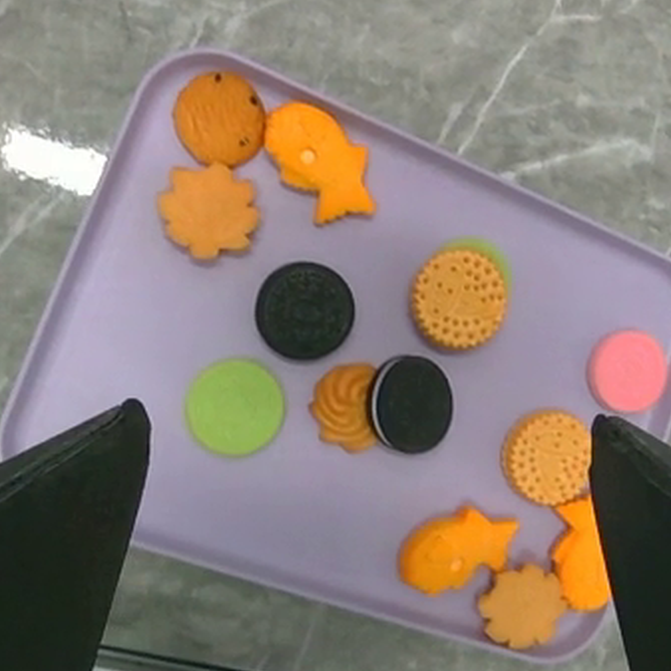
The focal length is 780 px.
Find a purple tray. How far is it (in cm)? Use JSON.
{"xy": [305, 518], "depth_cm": 37.0}
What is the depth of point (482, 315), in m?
0.375
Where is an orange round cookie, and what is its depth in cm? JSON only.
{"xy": [548, 441], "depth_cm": 39.3}
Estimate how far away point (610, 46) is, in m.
0.418
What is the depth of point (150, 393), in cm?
35.1
